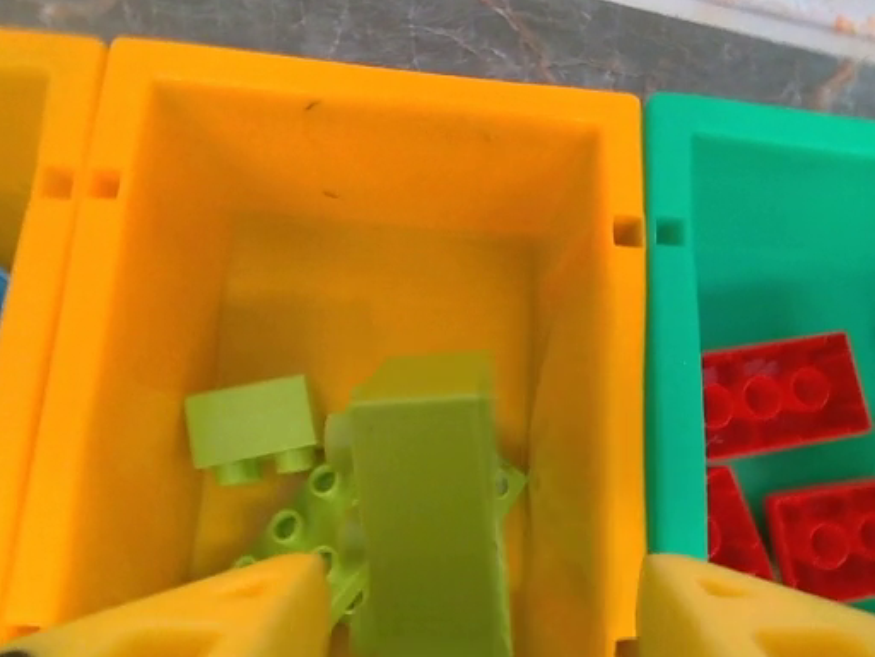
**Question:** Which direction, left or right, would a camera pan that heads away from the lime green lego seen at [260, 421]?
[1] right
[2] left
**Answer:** 1

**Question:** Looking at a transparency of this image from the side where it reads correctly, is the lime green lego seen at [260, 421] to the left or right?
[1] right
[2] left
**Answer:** 2

